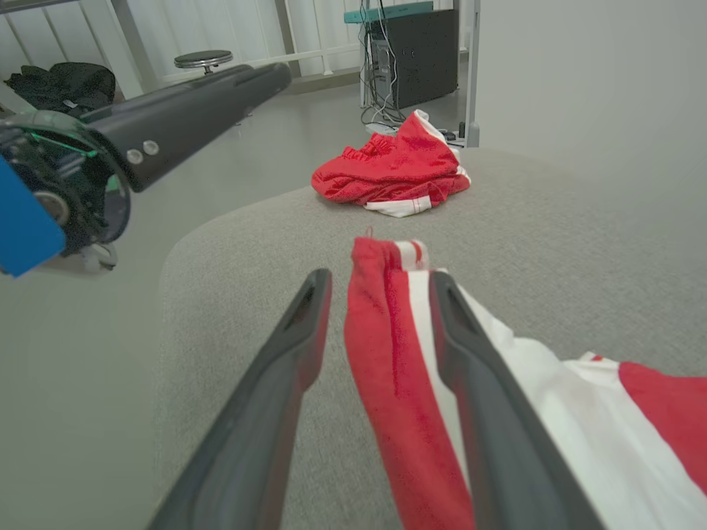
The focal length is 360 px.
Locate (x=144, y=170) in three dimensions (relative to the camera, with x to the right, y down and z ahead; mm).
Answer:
(-77, -35, 139)

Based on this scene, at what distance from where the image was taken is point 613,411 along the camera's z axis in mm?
172

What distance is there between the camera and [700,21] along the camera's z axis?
43.2 cm

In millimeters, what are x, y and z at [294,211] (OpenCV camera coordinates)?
(-61, -57, 390)

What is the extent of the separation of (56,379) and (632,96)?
3.765 ft

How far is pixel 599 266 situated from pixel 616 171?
45.8 centimetres

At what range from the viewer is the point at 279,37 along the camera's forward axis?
2.65 metres

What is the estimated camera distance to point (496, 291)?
26.2 cm

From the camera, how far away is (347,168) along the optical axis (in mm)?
390

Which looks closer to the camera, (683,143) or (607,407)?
(607,407)

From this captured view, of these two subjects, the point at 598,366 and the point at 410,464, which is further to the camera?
the point at 598,366

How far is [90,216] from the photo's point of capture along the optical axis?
135mm

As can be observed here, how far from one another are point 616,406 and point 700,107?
0.55 metres

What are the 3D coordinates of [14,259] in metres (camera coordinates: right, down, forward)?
(-0.104, -0.002, 0.115)

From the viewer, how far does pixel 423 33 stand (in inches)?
72.69

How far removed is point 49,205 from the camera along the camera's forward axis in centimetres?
12.3

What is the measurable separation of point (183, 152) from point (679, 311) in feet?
1.05

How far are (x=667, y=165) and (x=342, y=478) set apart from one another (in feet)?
2.19

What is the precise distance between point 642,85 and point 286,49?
2709 mm

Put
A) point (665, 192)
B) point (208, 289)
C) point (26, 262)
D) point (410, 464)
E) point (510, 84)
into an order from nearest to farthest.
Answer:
point (26, 262)
point (410, 464)
point (208, 289)
point (665, 192)
point (510, 84)

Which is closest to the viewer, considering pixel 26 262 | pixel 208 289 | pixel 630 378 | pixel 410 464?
pixel 26 262

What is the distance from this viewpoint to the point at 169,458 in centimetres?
20.2
